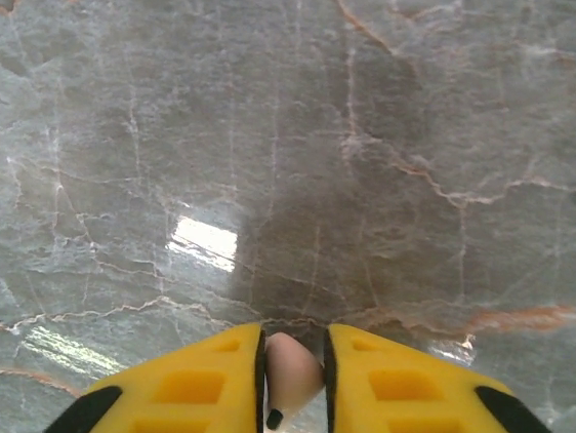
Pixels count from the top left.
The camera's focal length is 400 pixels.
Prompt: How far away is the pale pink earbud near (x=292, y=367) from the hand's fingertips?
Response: 0.6 cm

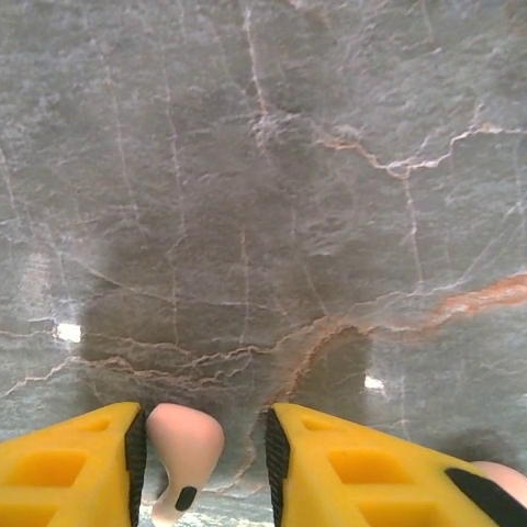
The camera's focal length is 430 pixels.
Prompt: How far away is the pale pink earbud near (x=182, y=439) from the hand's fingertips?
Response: 0.8 cm

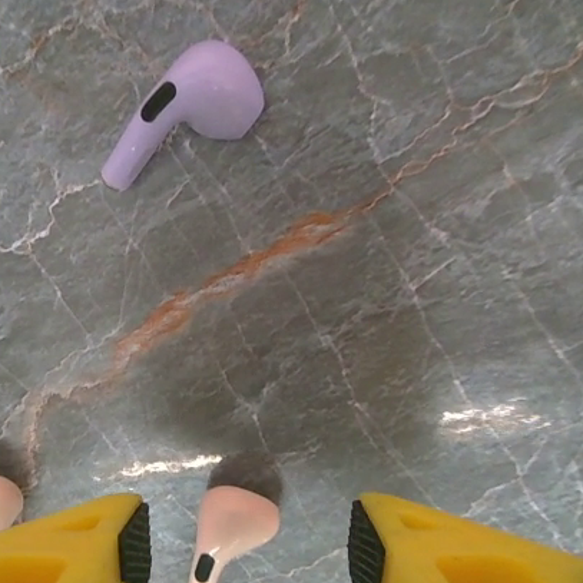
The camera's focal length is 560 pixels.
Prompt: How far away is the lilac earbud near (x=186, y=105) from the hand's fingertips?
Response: 6.9 cm

